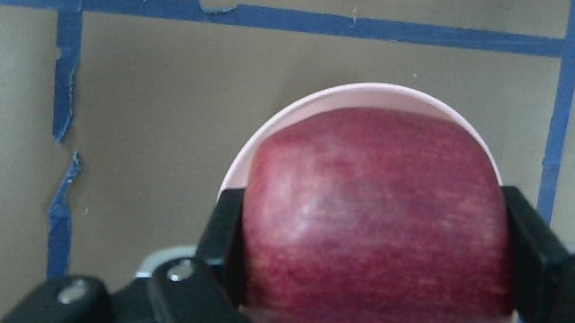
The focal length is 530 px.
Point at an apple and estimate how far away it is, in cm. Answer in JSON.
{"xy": [374, 225], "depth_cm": 12.1}
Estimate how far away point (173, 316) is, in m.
0.089
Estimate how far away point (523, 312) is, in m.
0.121
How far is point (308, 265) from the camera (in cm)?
12.0
